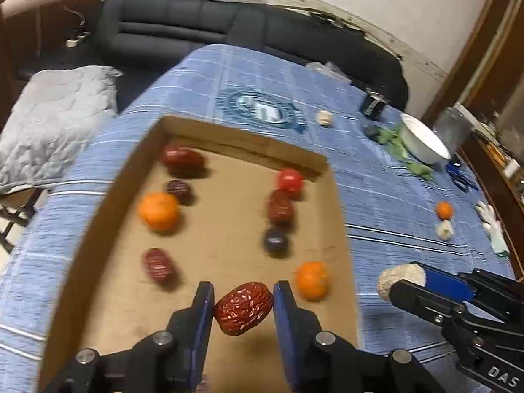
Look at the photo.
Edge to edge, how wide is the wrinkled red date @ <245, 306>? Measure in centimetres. 1.9 cm
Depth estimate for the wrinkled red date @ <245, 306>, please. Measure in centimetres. 10.6 cm
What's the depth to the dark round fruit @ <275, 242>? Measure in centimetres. 21.6 cm
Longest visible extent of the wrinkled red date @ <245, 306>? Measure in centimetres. 2.7 cm
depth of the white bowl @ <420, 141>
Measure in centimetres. 42.3 cm
